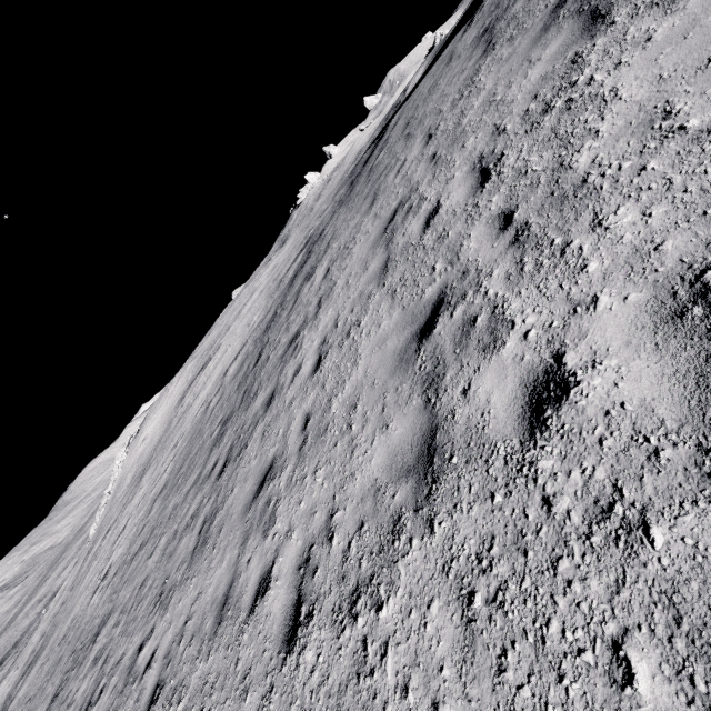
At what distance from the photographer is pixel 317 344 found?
751cm

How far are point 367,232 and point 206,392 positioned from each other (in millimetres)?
14744

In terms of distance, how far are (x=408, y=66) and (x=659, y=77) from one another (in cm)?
8606

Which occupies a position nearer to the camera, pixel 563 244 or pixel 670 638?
pixel 670 638

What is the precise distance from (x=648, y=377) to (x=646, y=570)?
102 cm

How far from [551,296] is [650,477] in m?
1.57

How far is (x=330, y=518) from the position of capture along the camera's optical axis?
3.99 m

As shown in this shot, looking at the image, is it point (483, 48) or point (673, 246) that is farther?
point (483, 48)

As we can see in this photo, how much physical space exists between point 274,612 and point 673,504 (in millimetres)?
3956

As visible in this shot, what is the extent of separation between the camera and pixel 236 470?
7836 millimetres

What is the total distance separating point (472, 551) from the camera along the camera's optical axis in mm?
2422

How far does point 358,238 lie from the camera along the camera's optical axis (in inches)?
361

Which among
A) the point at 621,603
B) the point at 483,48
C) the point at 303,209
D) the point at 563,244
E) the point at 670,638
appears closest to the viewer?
the point at 670,638

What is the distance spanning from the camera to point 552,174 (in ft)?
12.1

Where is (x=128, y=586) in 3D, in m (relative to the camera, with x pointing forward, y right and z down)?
(11.08, -7.08, 7.18)

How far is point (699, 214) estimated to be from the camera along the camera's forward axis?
89.6 inches

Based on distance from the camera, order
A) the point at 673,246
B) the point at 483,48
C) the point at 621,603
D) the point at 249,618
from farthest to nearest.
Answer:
the point at 483,48 > the point at 249,618 > the point at 673,246 > the point at 621,603

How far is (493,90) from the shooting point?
6.27m

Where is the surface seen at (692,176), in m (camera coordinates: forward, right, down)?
(2.44, 2.31, -1.23)

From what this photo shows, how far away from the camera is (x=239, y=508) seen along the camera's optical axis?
6500 millimetres

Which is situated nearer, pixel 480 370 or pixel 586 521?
pixel 586 521

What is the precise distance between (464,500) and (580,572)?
0.87m

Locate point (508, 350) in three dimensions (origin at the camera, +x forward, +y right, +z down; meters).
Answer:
(3.03, 1.30, -0.04)
